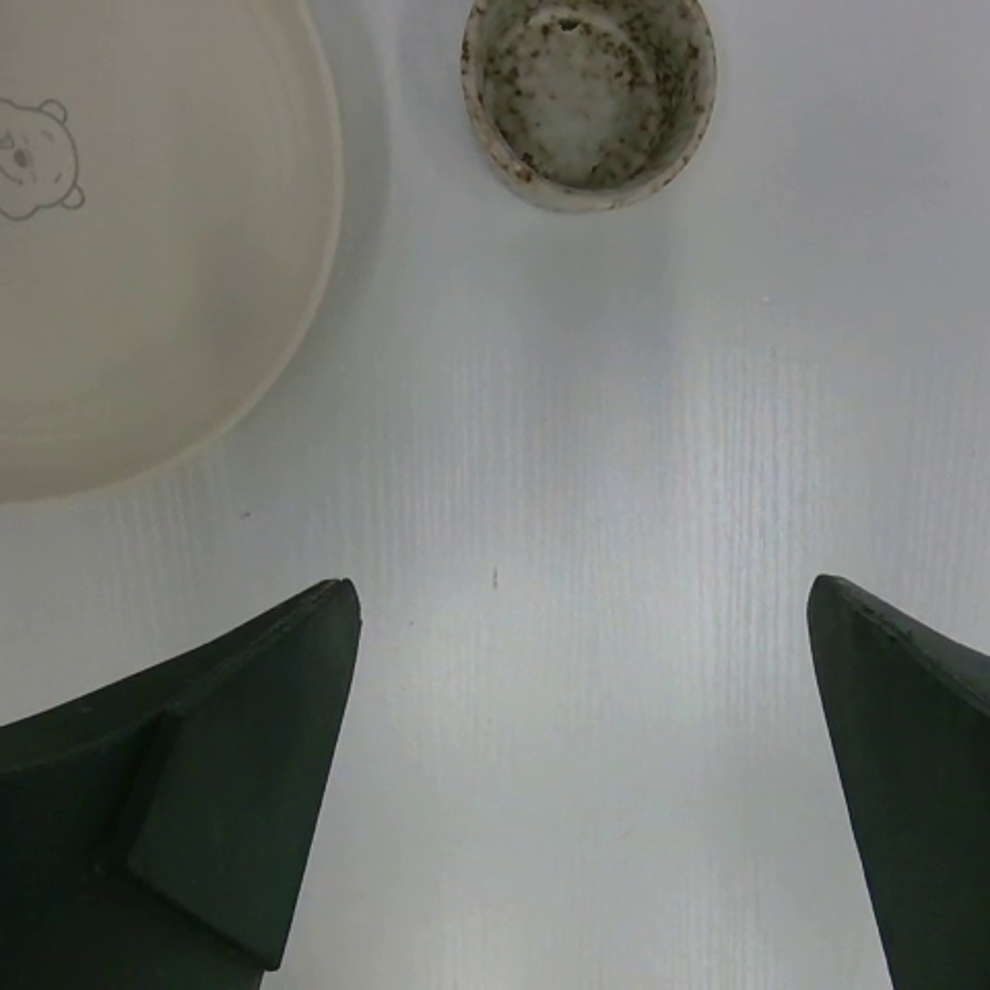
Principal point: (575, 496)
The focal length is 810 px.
Prompt: Please determine the vector pointing from the gripper's fingertips to the bear drawing, with components in cm along the camera axes (x right, y down, z forward).
Response: (-16.5, -11.7, 8.2)

